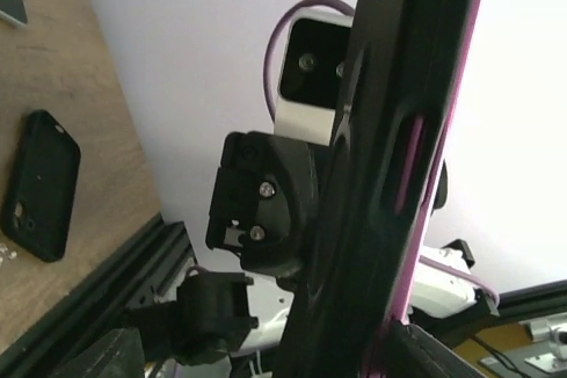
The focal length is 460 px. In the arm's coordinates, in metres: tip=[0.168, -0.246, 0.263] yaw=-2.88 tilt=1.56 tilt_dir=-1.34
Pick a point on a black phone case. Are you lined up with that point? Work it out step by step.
Black phone case: at (40, 200)
Where the gripper would land if lowered vertically: (264, 352)
Error right in the image ≈ 0.059 m, ignoring height (the point only appears left of the landing spot because of the viewpoint)
Error up in the image ≈ 0.310 m
Image right, in the arm's axes = (cos(yaw), sin(yaw)) = (cos(-2.88), sin(-2.88)) = (-0.966, -0.259)
Image up, in the arm's axes = (-sin(yaw), cos(yaw)) = (0.259, -0.966)
Move = error right * image right + error up * image up = 0.059 * (-0.966, -0.259) + 0.310 * (0.259, -0.966) = (0.023, -0.315) m
Goal = tip + move = (0.168, -0.246) + (0.023, -0.315) = (0.191, -0.561) m
Length of the move = sqrt(0.023^2 + (-0.315)^2) = 0.316 m
Lined up (within 0.02 m)? 0.316 >= 0.02, so no
